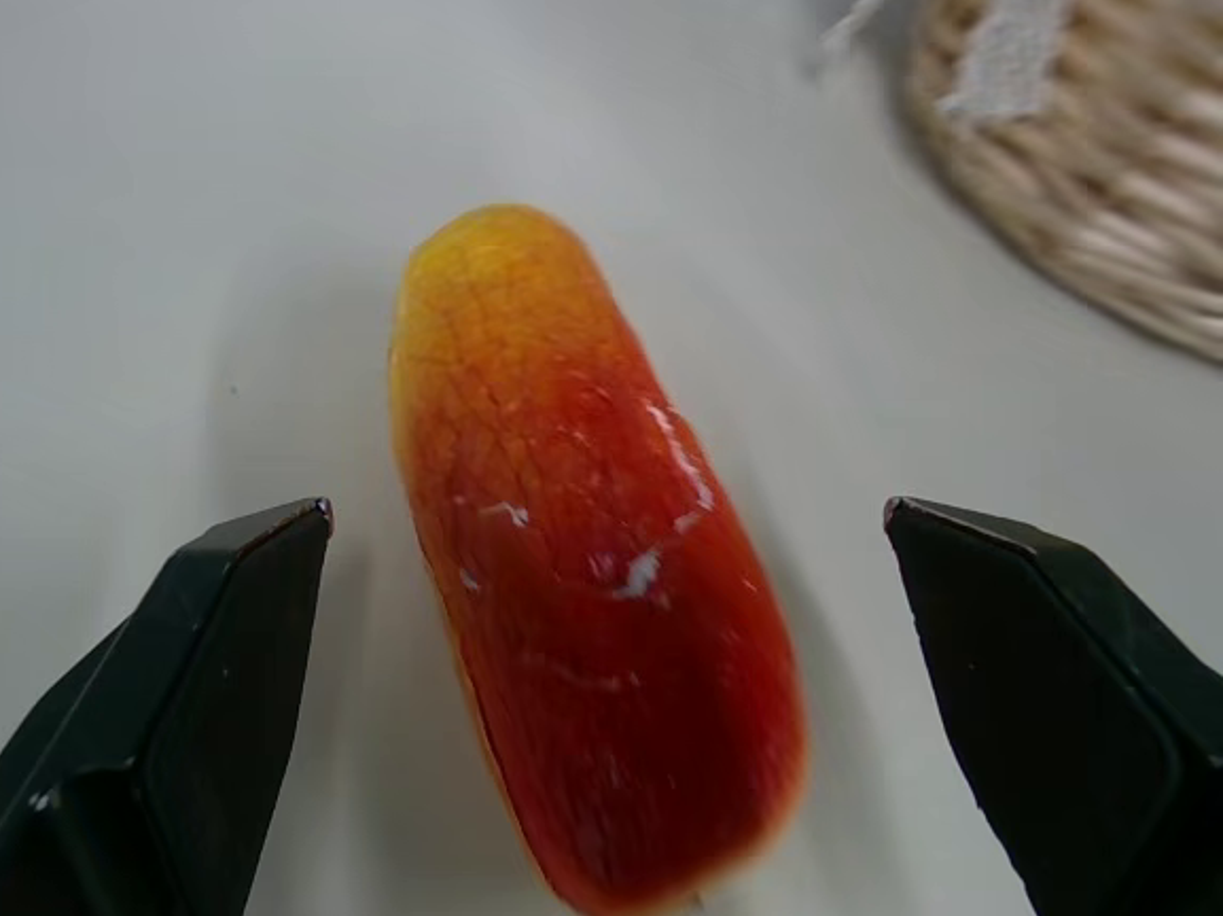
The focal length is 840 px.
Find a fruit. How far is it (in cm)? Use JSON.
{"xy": [617, 630], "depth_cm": 10.2}
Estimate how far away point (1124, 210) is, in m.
0.196
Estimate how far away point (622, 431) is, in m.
0.113
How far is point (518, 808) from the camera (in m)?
0.104
